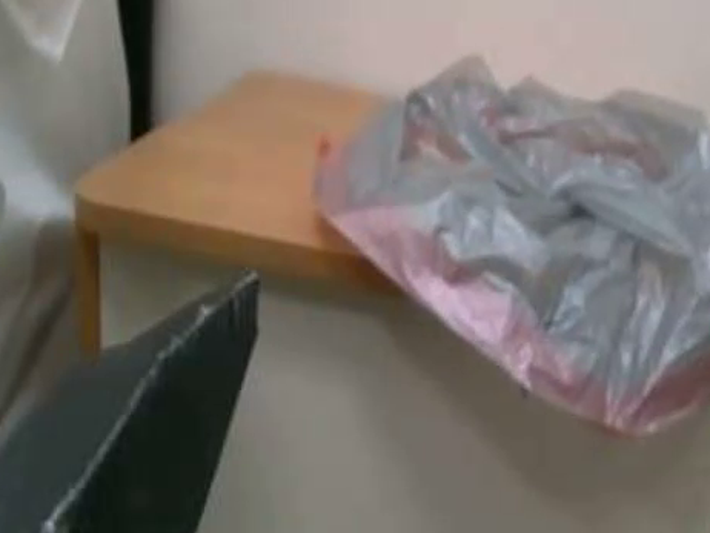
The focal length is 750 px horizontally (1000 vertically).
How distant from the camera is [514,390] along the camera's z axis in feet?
1.311

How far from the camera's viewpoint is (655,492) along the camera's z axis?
0.404m

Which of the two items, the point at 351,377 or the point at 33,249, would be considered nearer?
the point at 351,377

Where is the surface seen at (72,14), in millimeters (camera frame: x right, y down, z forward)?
(-177, -121, 516)

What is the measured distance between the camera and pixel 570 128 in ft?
1.533

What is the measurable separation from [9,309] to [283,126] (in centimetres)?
19.6

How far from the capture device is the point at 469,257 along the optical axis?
33.8 centimetres

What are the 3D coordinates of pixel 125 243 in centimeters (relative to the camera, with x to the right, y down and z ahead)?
(-11.6, -0.9, 41.1)

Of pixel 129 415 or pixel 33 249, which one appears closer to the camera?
pixel 129 415

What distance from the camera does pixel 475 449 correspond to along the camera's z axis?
41.4 centimetres

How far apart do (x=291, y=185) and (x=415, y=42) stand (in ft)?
0.908

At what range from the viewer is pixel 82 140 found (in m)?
0.560

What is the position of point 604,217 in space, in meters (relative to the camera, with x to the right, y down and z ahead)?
(0.127, -0.019, 0.366)

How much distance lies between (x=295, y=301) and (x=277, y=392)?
0.143 ft

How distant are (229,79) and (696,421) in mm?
499

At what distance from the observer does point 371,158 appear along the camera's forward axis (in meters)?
0.412

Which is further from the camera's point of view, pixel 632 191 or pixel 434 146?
pixel 434 146

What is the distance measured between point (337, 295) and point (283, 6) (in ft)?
1.191

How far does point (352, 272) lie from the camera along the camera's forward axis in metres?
0.382

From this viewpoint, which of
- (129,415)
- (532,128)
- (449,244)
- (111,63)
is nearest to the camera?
(129,415)

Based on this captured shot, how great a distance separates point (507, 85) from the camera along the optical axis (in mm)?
687

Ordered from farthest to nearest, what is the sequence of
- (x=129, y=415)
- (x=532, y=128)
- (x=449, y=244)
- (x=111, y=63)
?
(x=111, y=63) > (x=532, y=128) > (x=449, y=244) > (x=129, y=415)

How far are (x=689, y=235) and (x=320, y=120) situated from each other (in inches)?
12.57
